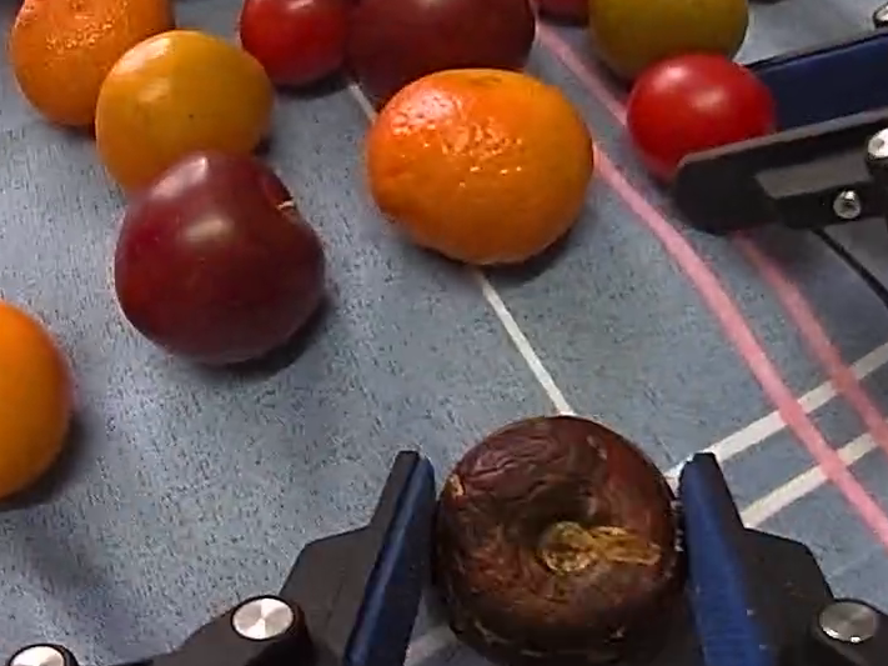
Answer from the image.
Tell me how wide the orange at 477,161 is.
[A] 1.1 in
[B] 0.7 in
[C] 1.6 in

[C]

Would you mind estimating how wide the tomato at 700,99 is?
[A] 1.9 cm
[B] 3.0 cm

[B]

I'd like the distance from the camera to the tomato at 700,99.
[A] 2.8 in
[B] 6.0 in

[B]

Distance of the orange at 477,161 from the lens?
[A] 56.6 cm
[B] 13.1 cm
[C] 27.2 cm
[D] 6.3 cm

[B]

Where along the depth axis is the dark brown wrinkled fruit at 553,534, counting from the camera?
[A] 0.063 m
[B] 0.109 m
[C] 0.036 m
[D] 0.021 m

[B]

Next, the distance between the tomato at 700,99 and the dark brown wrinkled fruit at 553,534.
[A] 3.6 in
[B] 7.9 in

[A]

